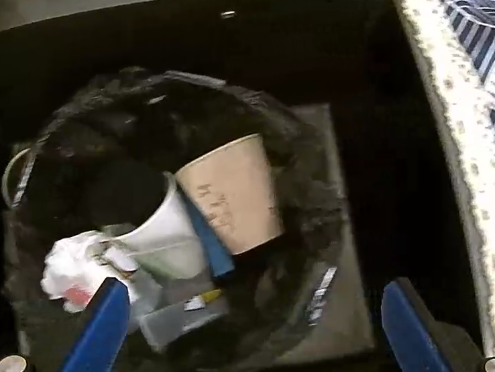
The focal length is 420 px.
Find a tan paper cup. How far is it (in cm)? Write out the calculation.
Position in the image: (229, 182)
Endpoints: (215, 149), (258, 244)
Size in pixels = √((258 − 215)² + (244 − 149)²) = 104 px
Real size ≈ 8.6 cm
Distance from the camera = focal length × real size / size in pixels = 420 × 8.6 / 104 = 34.7 cm
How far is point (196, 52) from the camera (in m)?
0.337
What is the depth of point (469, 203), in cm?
24.6
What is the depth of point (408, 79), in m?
0.291
